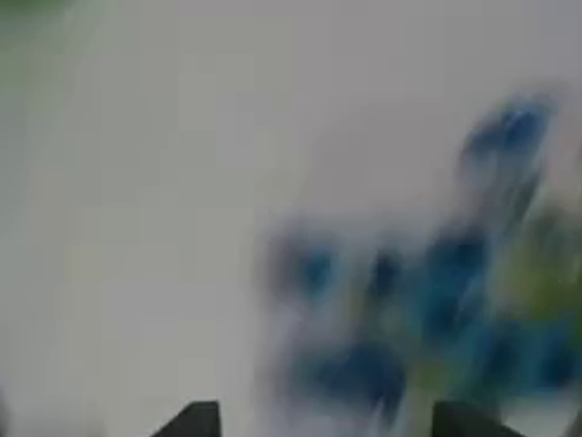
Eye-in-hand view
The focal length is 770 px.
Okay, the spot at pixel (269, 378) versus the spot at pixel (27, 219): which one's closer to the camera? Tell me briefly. The spot at pixel (27, 219) is nearer the lens.
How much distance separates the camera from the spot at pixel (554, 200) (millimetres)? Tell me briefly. It's roughly 402 millimeters from the lens.
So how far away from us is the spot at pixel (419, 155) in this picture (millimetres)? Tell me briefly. 354 millimeters, roughly.
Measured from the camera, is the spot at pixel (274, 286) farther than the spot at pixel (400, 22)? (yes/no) No
